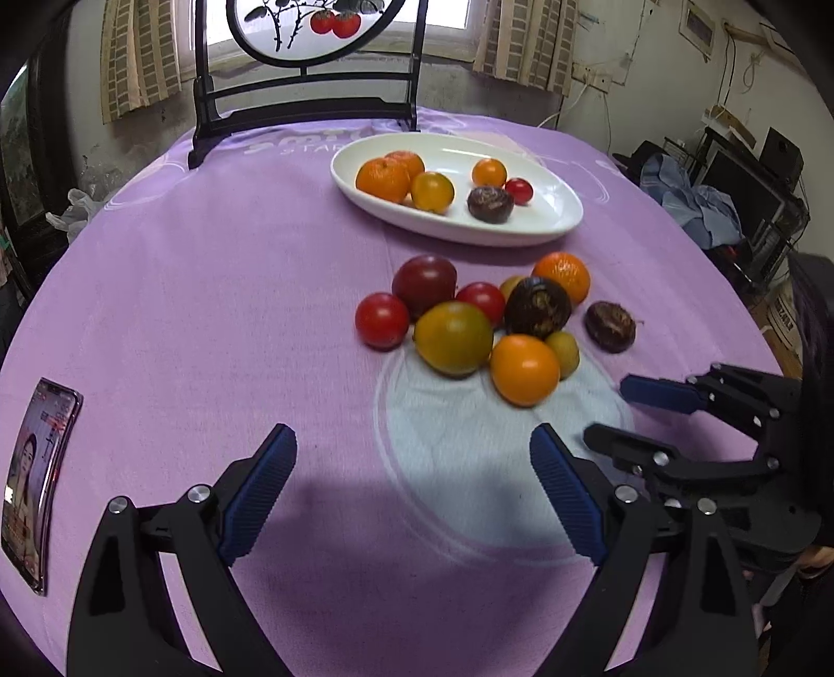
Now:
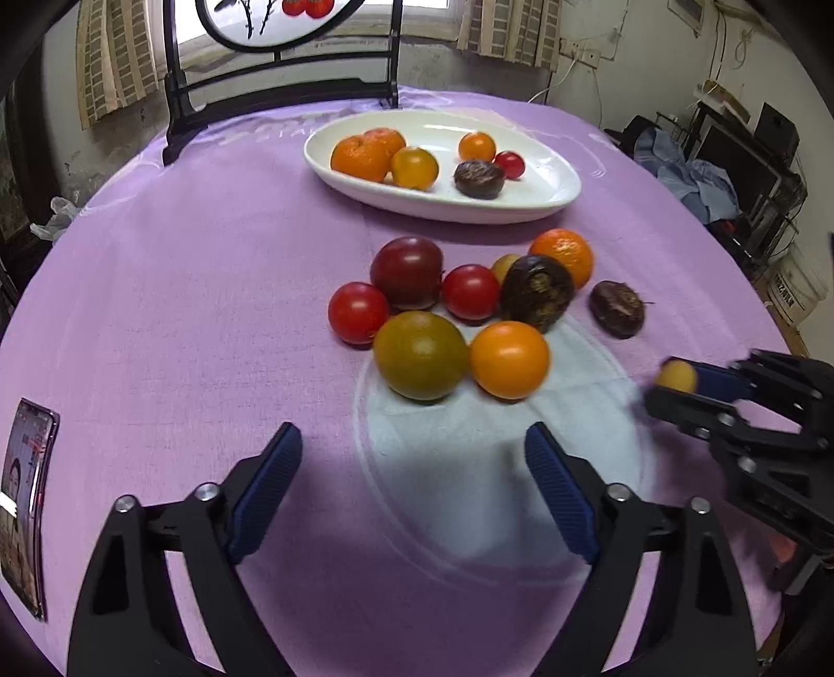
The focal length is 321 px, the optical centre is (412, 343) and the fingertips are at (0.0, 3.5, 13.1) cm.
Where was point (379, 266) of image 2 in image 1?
[400, 280]
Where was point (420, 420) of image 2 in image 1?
[433, 415]
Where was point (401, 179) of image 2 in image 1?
[419, 201]
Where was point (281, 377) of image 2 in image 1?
[310, 372]
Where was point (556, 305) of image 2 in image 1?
[553, 321]
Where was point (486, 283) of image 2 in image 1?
[494, 299]
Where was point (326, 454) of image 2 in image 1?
[348, 440]
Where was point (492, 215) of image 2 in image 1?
[501, 238]
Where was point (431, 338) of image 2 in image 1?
[445, 343]
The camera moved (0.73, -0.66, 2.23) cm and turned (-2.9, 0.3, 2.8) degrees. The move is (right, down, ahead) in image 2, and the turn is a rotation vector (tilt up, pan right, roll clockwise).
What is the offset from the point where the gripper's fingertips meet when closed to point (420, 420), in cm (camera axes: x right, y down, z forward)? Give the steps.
Same point in image 1: (433, 415)
Lens distortion: small
Without the rotation = (433, 415) rotated by (2.9, -0.3, -2.8) degrees = (434, 397)
Shift in y = 397 - 420 = -23 px
Pixels from centre = 397 - 343 = 54 px
Depth = (focal length * move down - pixels from centre * move ahead) / shift = (321 * (-0.66) - 54 * 2.23) / (-23) = (-211.86 - 120.42) / (-23) = -332.28 / (-23) = 14.4 cm
Right of the camera = (x - centre x) * depth / focal length = (420 - 412) * 14.4 / 321 = 0.4 cm
Down from the camera = (y - centre y) * depth / focal length = (420 - 343) * 14.4 / 321 = 3.5 cm
Offset = (right, down, depth) - fingertips = (0.4, 3.5, 14.4) - (0.0, 3.5, 13.1) = (0.4, 0.0, 1.3) cm
Is that point where the fingertips would close? maybe
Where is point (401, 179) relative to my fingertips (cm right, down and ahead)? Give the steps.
Same point in image 1: (419, 201)
Lens distortion: too large to triangulate
Depth by eye ~ 21.7 cm
Right of the camera ~ -0.8 cm
Down from the camera ~ -12.2 cm
Offset = (right, down, depth) - fingertips = (-0.8, -12.2, 21.7) - (0.0, 3.5, 13.1) = (-0.8, -15.7, 8.6) cm
Is that point where the fingertips would close? no
